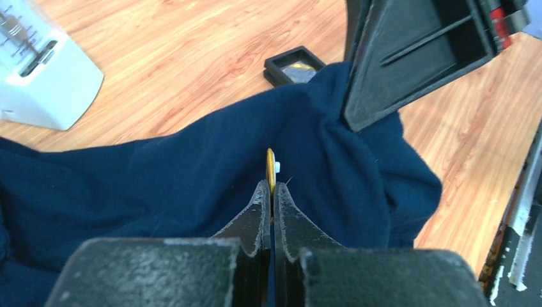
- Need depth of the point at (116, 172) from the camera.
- 28.2 centimeters
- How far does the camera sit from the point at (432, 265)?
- 3.3 centimeters
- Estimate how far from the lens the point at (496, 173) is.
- 32.7 centimeters
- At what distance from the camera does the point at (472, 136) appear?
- 35.2 centimeters
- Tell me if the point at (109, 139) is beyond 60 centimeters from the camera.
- no
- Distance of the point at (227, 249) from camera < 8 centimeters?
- yes
